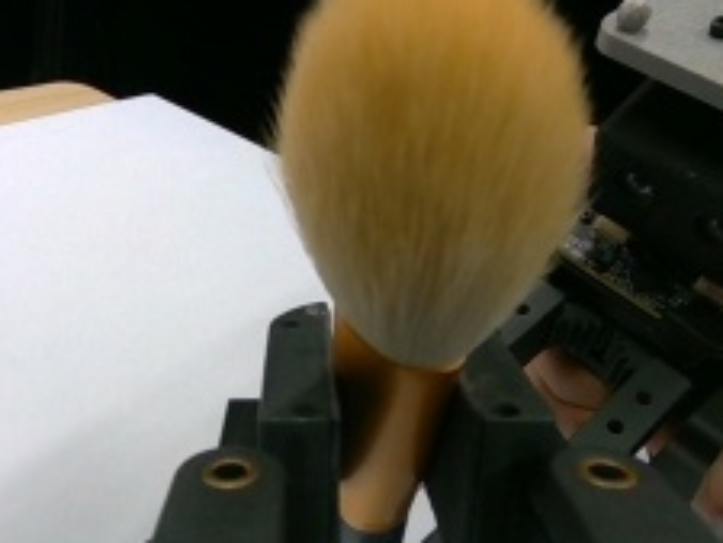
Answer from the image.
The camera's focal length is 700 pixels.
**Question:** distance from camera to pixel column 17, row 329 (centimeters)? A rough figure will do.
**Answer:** 33

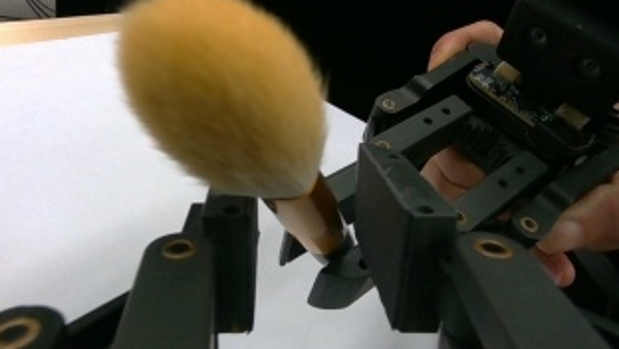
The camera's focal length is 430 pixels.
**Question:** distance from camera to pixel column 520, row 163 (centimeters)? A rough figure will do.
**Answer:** 15

